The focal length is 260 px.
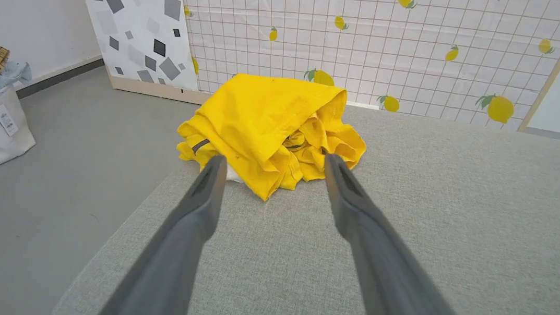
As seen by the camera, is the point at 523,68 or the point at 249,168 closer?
the point at 249,168

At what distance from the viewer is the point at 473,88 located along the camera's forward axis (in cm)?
85.7

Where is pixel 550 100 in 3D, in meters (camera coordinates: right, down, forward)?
(1.008, -0.210, 0.951)

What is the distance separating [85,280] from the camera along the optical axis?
0.22 metres

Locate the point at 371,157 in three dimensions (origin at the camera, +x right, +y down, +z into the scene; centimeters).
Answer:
(12.4, -0.1, 35.6)

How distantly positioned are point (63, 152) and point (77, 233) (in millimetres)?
466

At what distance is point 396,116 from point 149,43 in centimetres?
111.9

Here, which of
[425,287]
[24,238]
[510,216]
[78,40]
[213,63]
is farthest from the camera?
[78,40]

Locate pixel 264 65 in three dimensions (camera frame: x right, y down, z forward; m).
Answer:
(-0.065, -0.374, 1.022)

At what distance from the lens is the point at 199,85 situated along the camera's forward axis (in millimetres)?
1170

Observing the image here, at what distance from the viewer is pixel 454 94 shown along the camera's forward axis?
88.3 cm

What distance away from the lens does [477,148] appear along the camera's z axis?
1.241 feet

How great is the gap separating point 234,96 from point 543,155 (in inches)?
17.60

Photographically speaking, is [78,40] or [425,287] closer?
[425,287]

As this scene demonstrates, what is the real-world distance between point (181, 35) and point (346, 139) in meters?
0.99

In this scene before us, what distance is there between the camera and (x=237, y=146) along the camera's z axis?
0.962 feet

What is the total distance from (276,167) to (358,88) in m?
0.79

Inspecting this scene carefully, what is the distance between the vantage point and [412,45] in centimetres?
83.3

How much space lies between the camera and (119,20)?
107.0 centimetres

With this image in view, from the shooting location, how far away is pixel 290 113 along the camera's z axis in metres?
0.30

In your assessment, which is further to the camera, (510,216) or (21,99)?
(21,99)

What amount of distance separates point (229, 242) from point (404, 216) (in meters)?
0.18

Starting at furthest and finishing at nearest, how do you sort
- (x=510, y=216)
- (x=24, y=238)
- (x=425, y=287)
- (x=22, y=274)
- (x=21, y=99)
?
(x=21, y=99) → (x=24, y=238) → (x=22, y=274) → (x=510, y=216) → (x=425, y=287)
